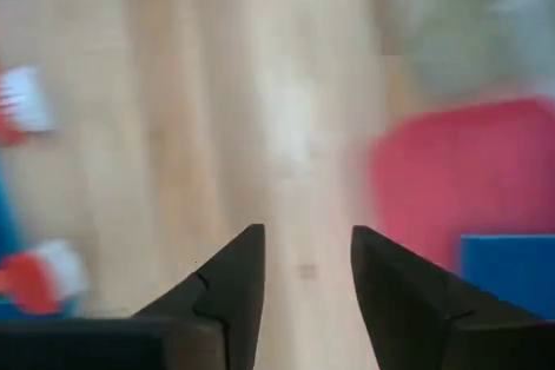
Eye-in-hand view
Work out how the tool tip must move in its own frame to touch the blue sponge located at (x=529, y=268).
Right by 18.0 cm, down by 10.9 cm, forward by 14.3 cm.
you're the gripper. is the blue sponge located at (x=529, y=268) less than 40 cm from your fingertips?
Yes.
